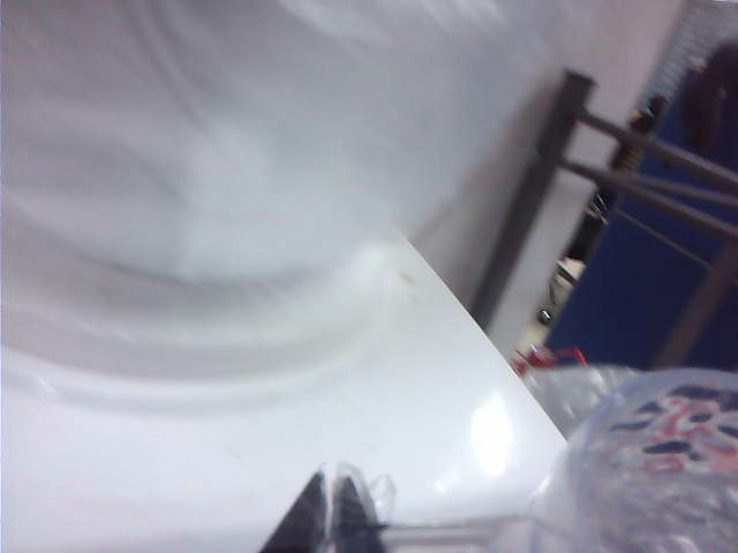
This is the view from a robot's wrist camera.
Report the depth value at the spot at pixel (503, 361). Report lengths in cm. Answer in a sentence.
=> Its depth is about 25.6 centimetres.
For this image, determine the depth of the spot at pixel (647, 338). Report lengths in cm. Tell me briefly.
=> Roughly 155.9 centimetres from the viewpoint.
In this picture, how far from the camera is the spot at pixel (617, 130) (cm)? Answer in a sentence.
=> Its depth is about 39.3 centimetres.
What is the distance between the camera and the spot at pixel (430, 351) (cm)? Tell me briefly.
=> 24.3 centimetres, roughly.
